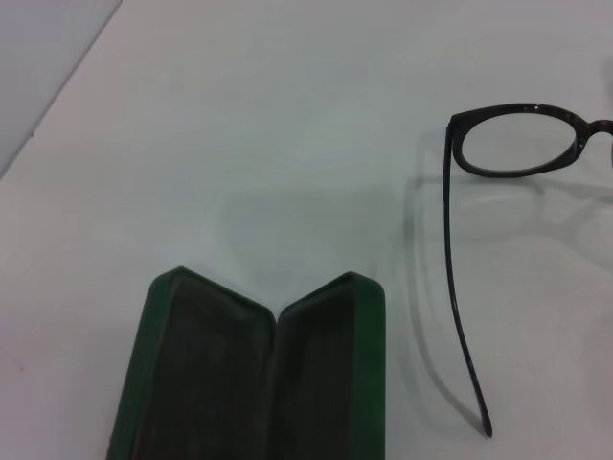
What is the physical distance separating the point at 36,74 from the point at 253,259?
17.7 centimetres

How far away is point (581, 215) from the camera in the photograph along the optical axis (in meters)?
0.30

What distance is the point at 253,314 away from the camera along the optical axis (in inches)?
10.97

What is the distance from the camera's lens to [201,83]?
36.9cm

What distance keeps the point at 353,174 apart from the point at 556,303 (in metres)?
0.12

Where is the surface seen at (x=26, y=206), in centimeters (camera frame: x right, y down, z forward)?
(-15.4, -1.5, 33.2)

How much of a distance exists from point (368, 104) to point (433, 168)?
2.32 inches

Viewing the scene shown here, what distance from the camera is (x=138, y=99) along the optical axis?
1.204 ft

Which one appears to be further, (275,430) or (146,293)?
(146,293)

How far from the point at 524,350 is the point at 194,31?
28.5 cm

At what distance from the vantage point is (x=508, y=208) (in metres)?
0.30

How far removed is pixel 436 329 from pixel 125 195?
0.18 meters

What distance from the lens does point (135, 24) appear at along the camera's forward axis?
401 millimetres

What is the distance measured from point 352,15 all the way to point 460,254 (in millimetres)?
188

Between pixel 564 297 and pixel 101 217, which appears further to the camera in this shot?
pixel 101 217

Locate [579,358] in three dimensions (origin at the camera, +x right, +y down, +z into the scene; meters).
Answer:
(0.124, 0.056, 0.262)

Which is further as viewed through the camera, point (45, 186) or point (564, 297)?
point (45, 186)

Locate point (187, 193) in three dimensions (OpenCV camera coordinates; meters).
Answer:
(-0.063, -0.022, 0.328)

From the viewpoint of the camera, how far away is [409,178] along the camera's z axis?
32.0cm

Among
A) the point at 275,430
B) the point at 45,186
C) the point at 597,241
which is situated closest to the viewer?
the point at 275,430

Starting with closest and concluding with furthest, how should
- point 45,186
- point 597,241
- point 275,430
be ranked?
point 275,430 < point 597,241 < point 45,186

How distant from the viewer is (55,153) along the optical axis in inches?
13.76

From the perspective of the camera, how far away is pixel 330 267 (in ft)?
0.97
